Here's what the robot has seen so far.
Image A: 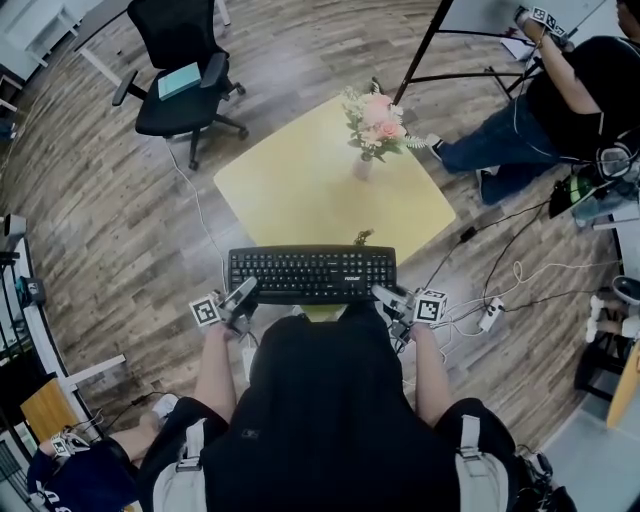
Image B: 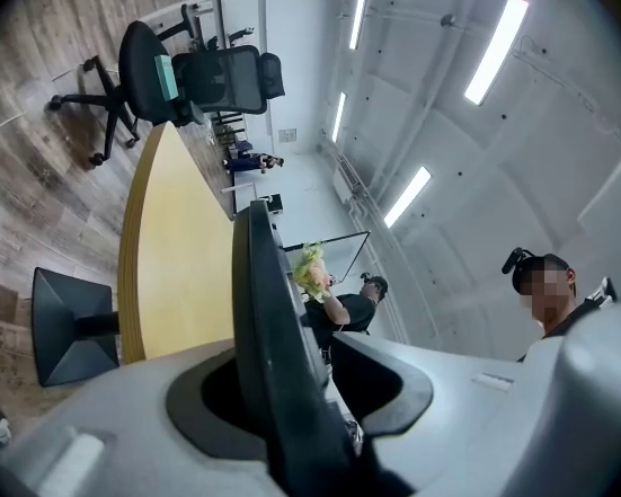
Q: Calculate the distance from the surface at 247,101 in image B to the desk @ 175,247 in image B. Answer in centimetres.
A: around 122.5 cm
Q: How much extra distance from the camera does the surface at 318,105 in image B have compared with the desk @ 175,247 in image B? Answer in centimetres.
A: around 391.9 cm
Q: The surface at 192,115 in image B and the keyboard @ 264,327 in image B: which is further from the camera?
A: the surface at 192,115 in image B
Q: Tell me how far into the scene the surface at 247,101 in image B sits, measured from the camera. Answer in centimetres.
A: around 90.2 cm
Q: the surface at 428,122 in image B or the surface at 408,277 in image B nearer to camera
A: the surface at 428,122 in image B
